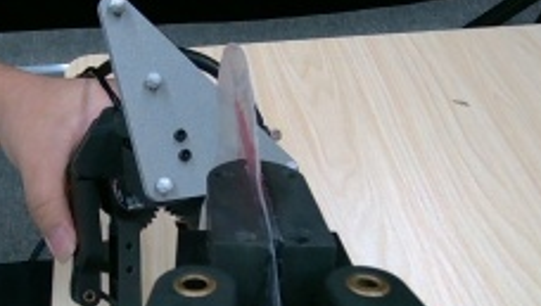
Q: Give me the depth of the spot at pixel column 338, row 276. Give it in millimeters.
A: About 78 mm from the camera.
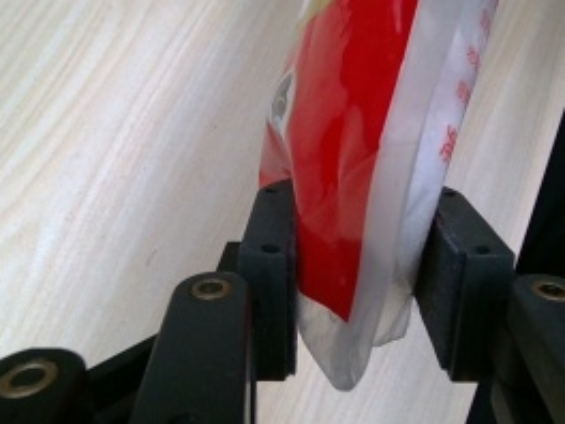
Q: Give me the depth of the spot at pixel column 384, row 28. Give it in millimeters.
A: About 74 mm from the camera.
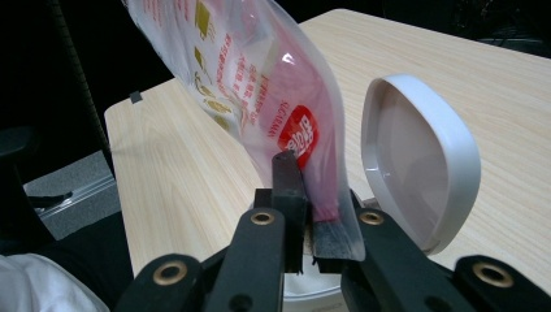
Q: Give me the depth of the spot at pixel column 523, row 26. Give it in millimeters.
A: About 1534 mm from the camera.
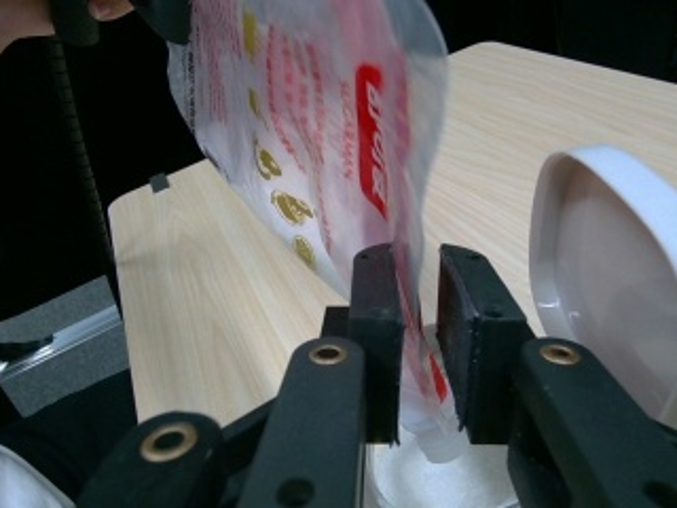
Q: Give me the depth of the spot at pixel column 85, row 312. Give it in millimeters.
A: About 1425 mm from the camera.
